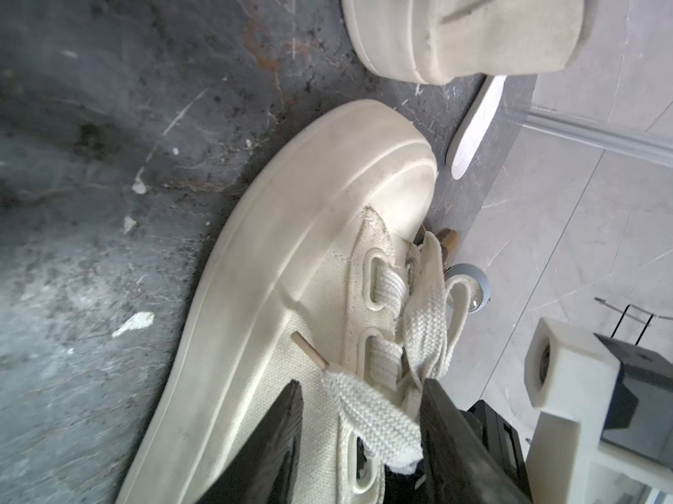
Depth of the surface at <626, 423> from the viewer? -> 3.5 inches or so.
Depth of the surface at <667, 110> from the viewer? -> 18.3 inches or so.
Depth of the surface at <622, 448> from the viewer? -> 3.6 inches or so.
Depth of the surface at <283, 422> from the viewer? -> 3.1 inches or so.
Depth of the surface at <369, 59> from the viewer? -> 5.1 inches or so.
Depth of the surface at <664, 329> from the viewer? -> 19.5 inches or so.
